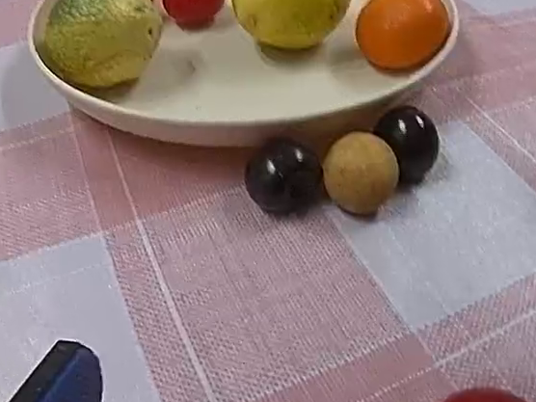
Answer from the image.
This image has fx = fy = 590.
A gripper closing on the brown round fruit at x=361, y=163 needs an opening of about 2.5 cm.
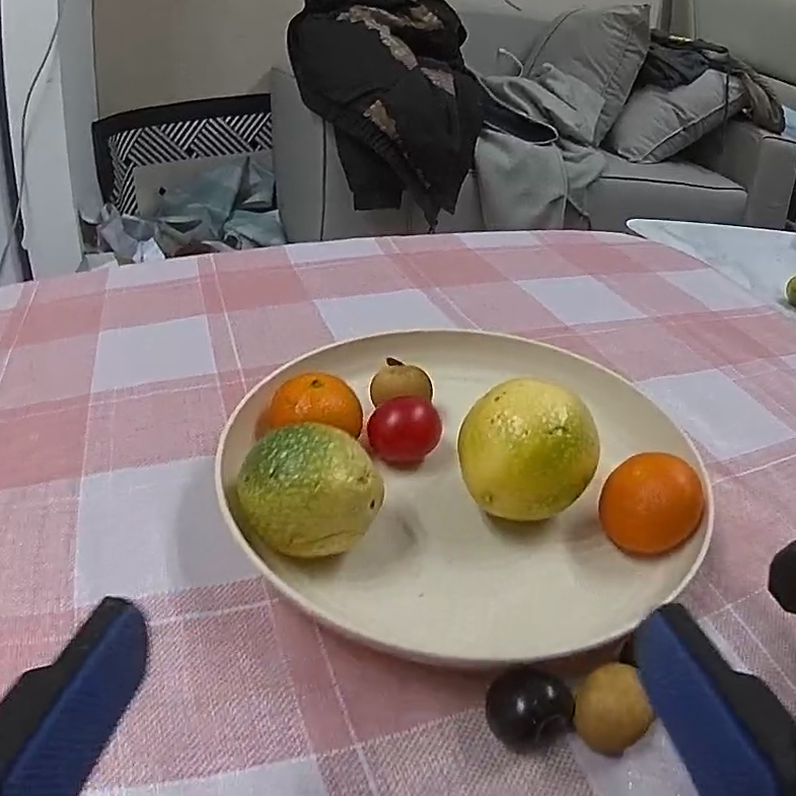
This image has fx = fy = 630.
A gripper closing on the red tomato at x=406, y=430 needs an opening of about 3.1 cm.
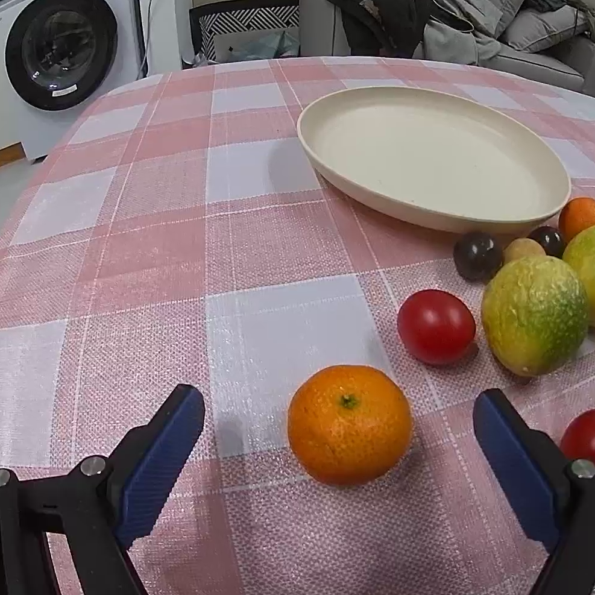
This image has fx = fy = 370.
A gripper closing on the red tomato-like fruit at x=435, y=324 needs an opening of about 3.1 cm.
